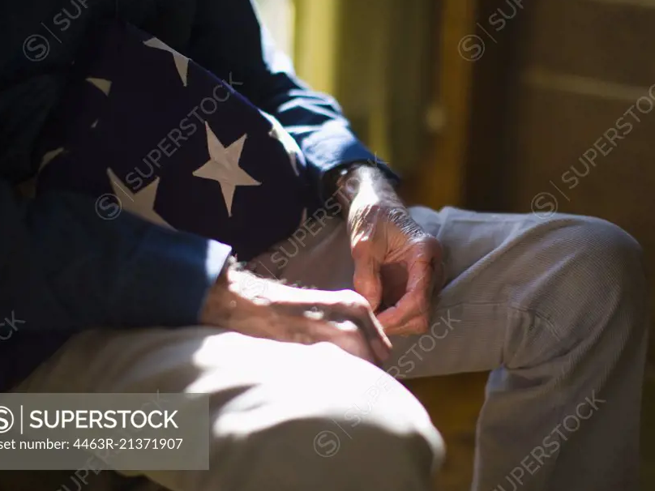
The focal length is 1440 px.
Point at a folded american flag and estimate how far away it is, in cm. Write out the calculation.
Position in the image: (173, 146)
Opposite edges: (66, 91), (306, 213)
Size in pixels = √((306 − 66)² + (213 − 91)²) = 269 px
True size ≈ 25.0 cm
Distance from the camera = focal length × true size / size in pixels = 1440 × 25.0 / 269 = 133.8 cm
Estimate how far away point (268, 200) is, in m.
1.389
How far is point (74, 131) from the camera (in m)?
1.312
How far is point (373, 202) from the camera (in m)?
1.417
